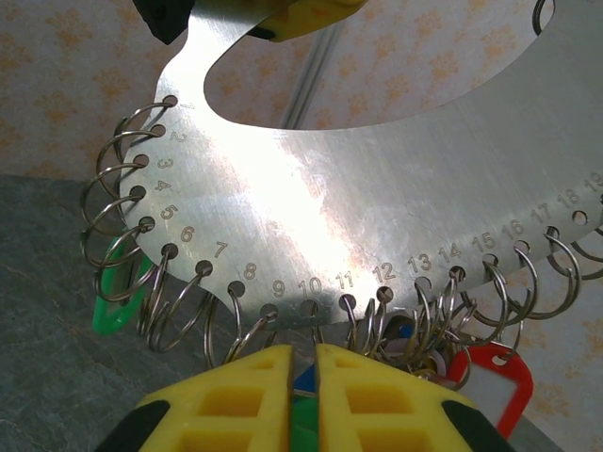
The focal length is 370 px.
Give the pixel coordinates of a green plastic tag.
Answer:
(119, 306)

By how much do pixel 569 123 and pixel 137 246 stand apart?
0.125m

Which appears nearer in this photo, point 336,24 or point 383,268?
point 383,268

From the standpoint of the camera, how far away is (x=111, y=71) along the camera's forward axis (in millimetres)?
613

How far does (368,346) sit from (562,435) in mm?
625

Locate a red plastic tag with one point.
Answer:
(495,373)

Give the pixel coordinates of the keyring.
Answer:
[384, 295]

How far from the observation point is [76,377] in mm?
321

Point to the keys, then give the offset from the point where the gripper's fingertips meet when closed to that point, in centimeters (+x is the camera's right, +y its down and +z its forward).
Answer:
(424, 351), offset (3.0, -0.2, 0.0)

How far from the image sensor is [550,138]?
0.103 metres

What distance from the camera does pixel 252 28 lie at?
0.117m

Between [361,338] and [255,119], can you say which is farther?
[255,119]

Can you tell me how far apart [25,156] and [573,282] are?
74.7cm

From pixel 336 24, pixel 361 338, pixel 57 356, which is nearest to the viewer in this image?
pixel 361 338

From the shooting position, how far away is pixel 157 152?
10.0 cm

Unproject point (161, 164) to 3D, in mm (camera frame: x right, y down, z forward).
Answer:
(-39, -16, 99)

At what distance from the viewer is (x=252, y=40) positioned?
2.419ft

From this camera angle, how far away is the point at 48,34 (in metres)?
0.538

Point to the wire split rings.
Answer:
(178, 311)

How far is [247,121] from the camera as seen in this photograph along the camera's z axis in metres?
0.831

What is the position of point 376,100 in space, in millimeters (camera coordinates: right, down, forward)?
(147, -254, 760)
